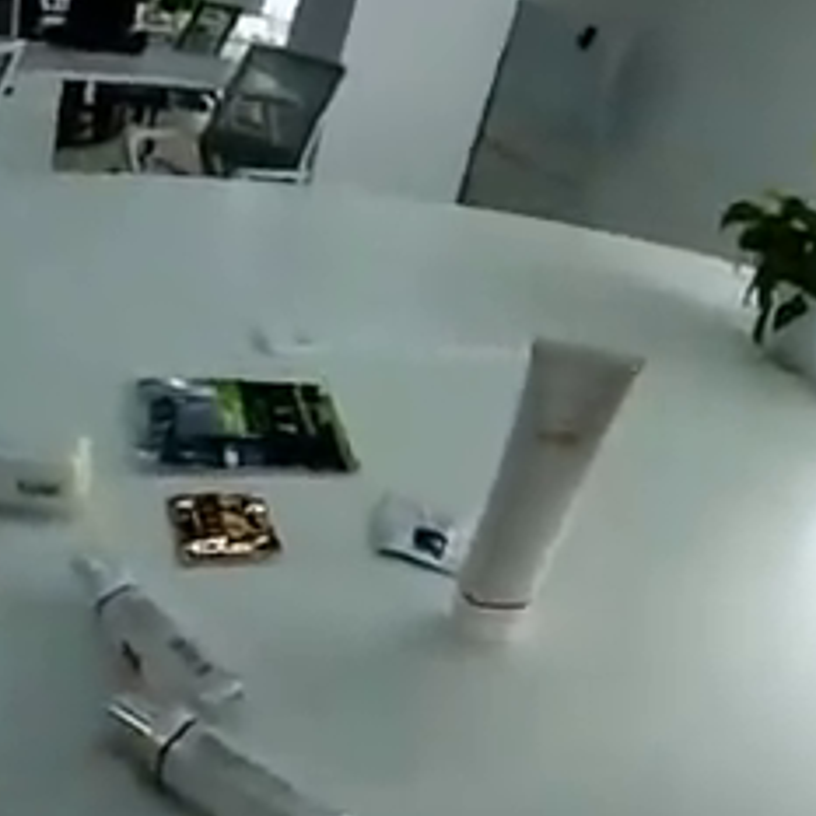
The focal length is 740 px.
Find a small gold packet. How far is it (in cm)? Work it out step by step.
Position in the image: (215, 527)
Opposite edges: (173, 527), (271, 527)
Apparent span = 271 − 173 = 98 px
Actual span ≈ 6.1 cm
Distance from the camera = focal length × actual span ÷ apparent span = 740 × 6.1 ÷ 98 = 46.1 cm
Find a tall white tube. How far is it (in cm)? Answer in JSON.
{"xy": [572, 386], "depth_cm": 33.5}
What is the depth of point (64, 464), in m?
0.395
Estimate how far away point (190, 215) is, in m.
0.911
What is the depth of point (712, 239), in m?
2.759
